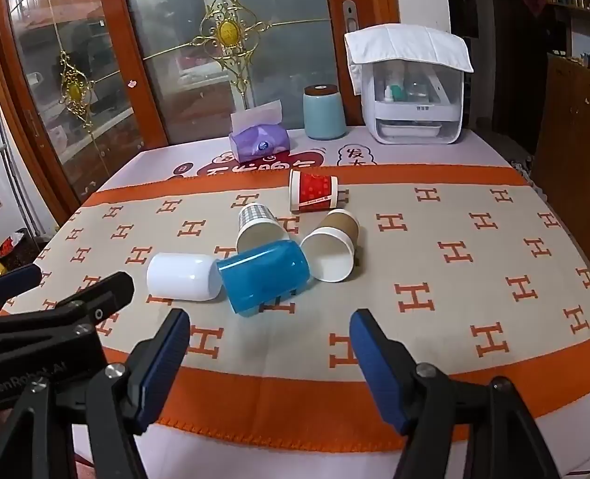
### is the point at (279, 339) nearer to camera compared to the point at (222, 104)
yes

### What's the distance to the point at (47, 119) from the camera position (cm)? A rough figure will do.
roughly 86 cm

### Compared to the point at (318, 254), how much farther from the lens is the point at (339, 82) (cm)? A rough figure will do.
roughly 38 cm

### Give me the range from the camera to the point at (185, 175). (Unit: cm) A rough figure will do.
roughly 68 cm

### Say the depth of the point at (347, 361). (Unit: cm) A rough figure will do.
roughly 29 cm

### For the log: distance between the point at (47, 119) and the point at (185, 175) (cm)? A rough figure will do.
roughly 95 cm

